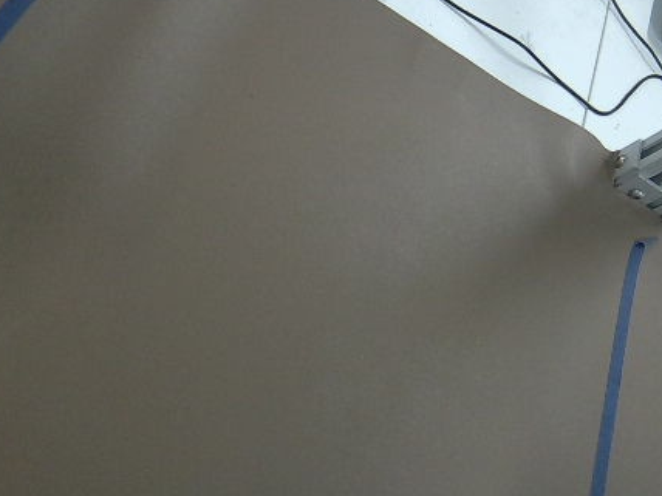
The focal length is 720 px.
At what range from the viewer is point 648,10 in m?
0.766

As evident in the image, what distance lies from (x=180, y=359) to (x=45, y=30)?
0.177 meters

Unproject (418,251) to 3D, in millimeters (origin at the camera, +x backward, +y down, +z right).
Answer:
(-413, 2, 50)

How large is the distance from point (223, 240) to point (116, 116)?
81 mm

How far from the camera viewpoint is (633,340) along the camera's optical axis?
1.506 feet

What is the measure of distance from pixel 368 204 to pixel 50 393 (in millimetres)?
190

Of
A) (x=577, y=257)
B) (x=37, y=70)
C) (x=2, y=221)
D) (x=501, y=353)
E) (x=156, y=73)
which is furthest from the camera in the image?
(x=577, y=257)

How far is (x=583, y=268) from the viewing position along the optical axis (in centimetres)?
46.1

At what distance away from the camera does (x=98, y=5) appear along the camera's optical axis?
380mm

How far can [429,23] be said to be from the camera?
62.2cm

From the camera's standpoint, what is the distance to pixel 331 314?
0.378 metres

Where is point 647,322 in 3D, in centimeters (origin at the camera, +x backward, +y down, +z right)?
(-47.0, 5.0, 21.1)

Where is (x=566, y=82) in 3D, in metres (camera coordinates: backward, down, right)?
(-0.673, -0.159, 0.226)

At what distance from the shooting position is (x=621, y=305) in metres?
0.464

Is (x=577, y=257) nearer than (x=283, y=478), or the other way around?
(x=283, y=478)

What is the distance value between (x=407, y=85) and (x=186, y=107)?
5.67 inches

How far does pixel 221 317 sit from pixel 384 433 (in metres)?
0.101

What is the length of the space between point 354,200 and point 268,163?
0.174 feet

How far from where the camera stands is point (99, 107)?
0.363 m

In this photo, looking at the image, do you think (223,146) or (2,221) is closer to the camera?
(2,221)

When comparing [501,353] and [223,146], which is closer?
[223,146]

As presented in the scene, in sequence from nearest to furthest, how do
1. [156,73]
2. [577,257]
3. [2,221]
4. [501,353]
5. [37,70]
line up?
[2,221], [37,70], [156,73], [501,353], [577,257]

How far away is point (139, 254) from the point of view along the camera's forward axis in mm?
347
